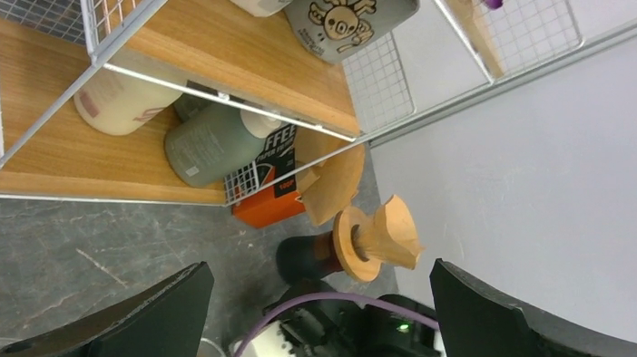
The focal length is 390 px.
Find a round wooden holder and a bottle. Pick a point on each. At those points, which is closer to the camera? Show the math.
Round wooden holder: pixel (359, 267), depth ≈ 59.5 cm
Bottle: pixel (215, 144), depth ≈ 47.4 cm
Compare the depths: 47.4 < 59.5
Closer: bottle
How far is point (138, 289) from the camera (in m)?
0.46
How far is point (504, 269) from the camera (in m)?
0.91
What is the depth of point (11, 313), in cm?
35.4
